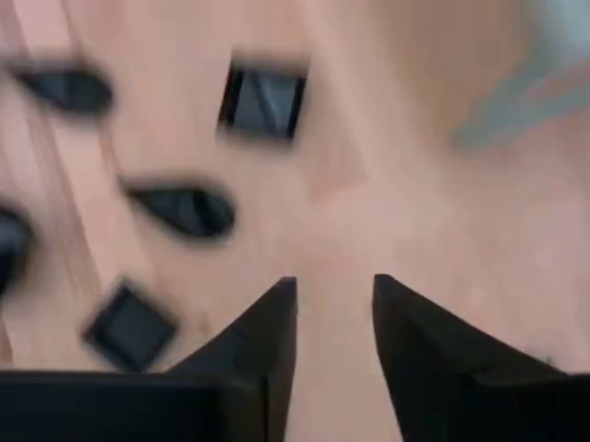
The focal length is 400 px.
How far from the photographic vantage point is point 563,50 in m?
0.303

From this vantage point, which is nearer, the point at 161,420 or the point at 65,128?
the point at 161,420

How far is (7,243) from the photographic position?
12.23 inches

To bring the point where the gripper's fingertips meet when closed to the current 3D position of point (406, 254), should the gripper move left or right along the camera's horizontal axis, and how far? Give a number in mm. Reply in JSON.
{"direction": "right", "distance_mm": 75}

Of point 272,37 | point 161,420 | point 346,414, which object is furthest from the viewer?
point 272,37

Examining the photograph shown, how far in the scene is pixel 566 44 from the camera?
30.3 centimetres

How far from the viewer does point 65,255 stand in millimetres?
330

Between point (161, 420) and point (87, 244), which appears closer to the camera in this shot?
point (161, 420)

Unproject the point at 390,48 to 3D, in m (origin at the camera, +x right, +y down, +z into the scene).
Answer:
(0.075, -0.137, 0.316)

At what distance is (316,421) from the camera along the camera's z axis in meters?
0.303

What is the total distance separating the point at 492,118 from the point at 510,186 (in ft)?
0.176

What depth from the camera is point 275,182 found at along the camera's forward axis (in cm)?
31.8

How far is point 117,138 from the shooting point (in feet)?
1.094

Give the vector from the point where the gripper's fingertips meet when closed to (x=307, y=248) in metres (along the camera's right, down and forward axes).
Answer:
(0.000, 0.002, 0.204)

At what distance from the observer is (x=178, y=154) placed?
0.327 meters

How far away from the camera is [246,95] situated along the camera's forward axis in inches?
12.57

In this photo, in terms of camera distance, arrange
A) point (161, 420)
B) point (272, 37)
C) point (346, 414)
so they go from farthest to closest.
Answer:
point (272, 37) → point (346, 414) → point (161, 420)

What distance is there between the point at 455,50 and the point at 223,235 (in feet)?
0.763

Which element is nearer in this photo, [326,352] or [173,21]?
[326,352]

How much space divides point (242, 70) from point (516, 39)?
21.5 cm

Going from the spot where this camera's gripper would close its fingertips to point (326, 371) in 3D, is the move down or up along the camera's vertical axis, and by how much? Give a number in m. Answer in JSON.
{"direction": "down", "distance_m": 0.096}

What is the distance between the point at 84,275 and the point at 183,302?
0.289 ft

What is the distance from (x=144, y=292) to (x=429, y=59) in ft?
0.965

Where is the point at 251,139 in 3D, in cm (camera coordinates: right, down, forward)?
(-3.5, -6.4, 31.5)

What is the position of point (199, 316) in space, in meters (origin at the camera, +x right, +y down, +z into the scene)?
(-0.076, 0.076, 0.317)

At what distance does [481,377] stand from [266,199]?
0.270m

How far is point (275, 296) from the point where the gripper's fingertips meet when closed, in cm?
2.3
